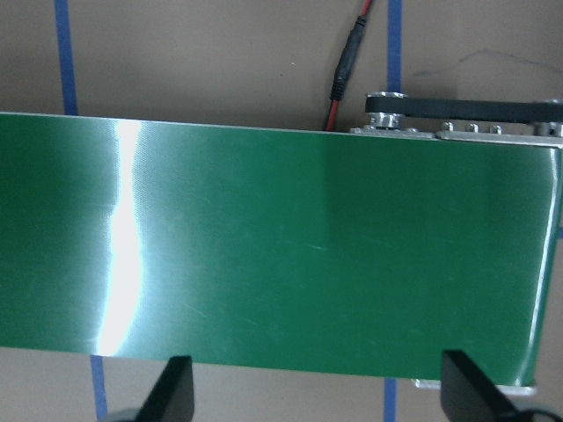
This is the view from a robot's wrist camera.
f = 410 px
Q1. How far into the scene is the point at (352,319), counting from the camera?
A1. 10.0 inches

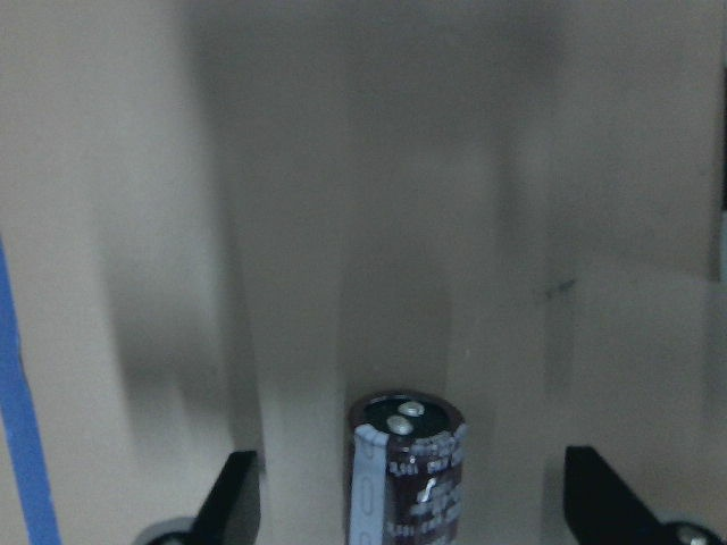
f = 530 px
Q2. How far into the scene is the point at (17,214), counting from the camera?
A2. 5.4 inches

